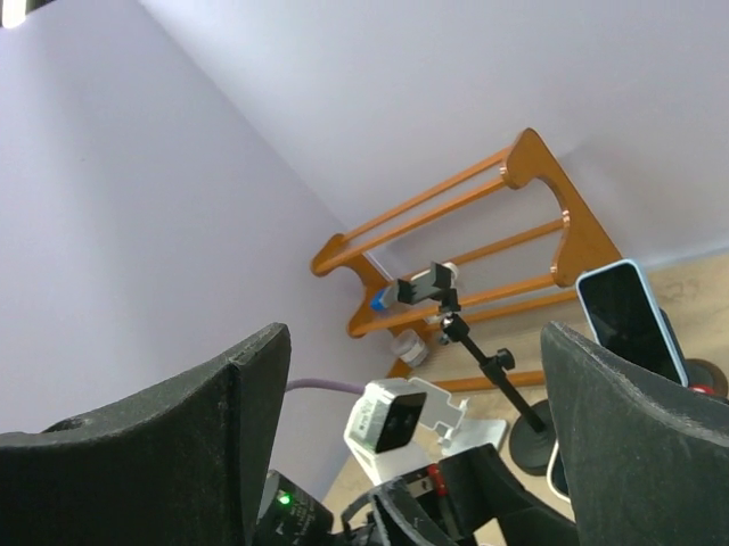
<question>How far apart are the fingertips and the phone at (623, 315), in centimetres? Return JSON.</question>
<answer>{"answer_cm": 44.3}</answer>
